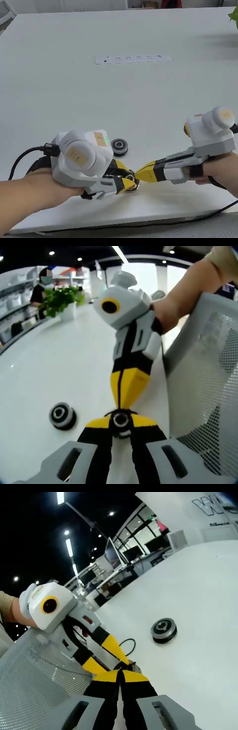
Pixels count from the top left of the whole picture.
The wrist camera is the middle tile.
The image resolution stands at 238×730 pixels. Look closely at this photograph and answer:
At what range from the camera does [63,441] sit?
107 mm

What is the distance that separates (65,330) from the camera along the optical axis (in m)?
0.49

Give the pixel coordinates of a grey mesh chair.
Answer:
(223, 380)

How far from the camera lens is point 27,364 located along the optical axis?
27.8cm

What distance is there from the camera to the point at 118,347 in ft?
0.51

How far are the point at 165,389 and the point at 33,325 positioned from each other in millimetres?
2557

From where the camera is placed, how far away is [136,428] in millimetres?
78

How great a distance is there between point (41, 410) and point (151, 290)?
5226mm

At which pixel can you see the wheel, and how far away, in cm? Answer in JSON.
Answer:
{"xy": [121, 420], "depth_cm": 11.6}

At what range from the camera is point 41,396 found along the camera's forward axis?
170mm

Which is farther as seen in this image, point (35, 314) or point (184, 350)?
point (35, 314)

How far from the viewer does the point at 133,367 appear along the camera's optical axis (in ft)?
0.40

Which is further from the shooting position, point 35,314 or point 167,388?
point 35,314

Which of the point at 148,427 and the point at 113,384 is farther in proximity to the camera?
the point at 113,384

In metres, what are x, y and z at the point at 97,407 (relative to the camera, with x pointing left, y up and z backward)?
(0.034, -0.066, -0.153)

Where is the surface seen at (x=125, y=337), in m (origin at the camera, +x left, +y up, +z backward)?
(-0.010, 0.040, -0.148)

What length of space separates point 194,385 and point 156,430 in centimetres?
14.9

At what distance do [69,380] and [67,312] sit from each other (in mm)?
670

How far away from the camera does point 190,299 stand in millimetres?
144
